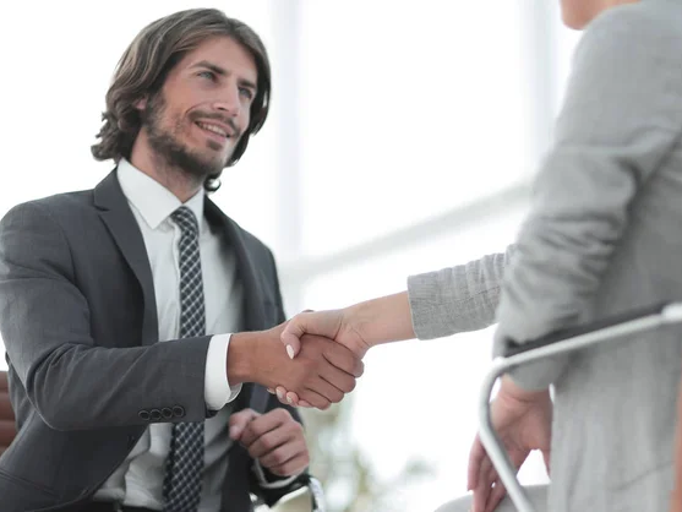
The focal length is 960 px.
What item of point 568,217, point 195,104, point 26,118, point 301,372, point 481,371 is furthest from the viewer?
point 26,118

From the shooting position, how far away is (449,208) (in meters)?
4.64

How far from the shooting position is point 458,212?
15.0ft

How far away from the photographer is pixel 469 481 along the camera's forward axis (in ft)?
4.95

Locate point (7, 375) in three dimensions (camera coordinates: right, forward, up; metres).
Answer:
(-0.81, 2.31, -0.29)

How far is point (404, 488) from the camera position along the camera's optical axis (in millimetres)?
4659

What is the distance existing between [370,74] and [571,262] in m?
4.67

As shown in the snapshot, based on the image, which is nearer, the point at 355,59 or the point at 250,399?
the point at 250,399

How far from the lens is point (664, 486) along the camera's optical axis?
3.70 feet

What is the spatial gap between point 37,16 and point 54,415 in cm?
399

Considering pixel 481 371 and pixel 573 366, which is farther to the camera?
pixel 481 371

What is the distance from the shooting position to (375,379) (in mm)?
4966

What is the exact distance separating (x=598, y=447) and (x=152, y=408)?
1.06 meters

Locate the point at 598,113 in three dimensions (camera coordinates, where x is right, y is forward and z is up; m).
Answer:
(0.32, 1.18, 0.18)

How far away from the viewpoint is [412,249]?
493cm

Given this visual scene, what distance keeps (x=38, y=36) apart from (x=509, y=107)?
2.73 m

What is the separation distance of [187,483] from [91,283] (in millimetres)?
519

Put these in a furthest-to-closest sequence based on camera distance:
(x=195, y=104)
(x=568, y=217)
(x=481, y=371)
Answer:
(x=481, y=371) > (x=195, y=104) > (x=568, y=217)

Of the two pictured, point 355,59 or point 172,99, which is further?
point 355,59

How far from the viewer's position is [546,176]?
118cm

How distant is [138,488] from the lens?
2240 millimetres

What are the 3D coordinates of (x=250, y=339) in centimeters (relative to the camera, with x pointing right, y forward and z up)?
(-20, 208, -18)

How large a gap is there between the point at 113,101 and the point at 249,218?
10.5ft
